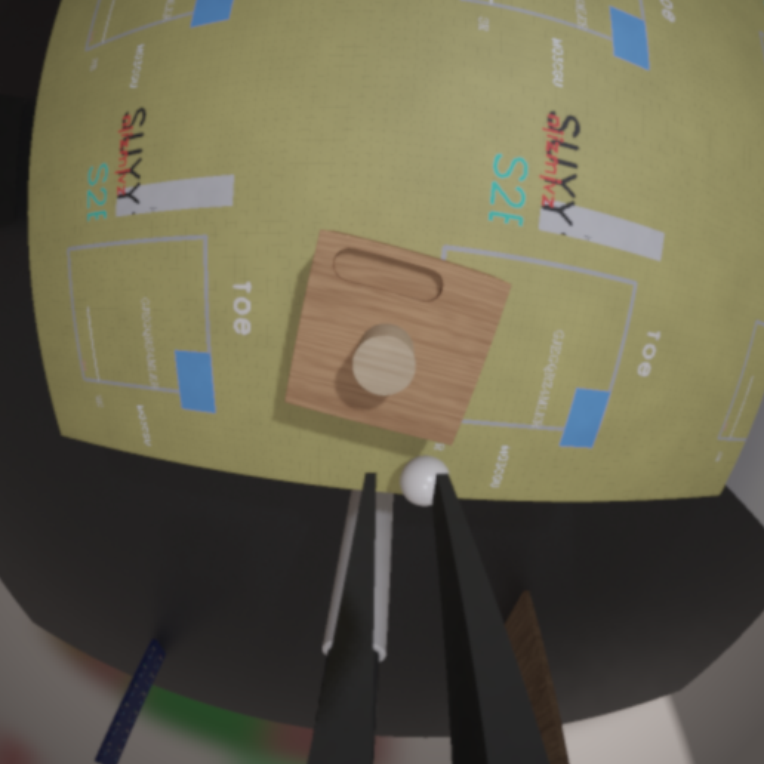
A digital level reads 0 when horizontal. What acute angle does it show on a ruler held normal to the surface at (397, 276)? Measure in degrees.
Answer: 90 deg.
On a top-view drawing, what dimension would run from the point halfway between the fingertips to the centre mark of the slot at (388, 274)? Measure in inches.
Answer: 1.8 inches.
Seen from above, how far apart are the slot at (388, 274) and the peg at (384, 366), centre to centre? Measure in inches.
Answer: 1.9 inches.
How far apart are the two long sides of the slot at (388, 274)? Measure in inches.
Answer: 0.8 inches.
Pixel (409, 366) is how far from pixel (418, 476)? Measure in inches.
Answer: 4.7 inches.
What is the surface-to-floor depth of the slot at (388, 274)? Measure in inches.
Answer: 0.3 inches.
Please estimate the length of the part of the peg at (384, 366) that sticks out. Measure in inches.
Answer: 1.2 inches.
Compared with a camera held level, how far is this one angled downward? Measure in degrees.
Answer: 68 deg.
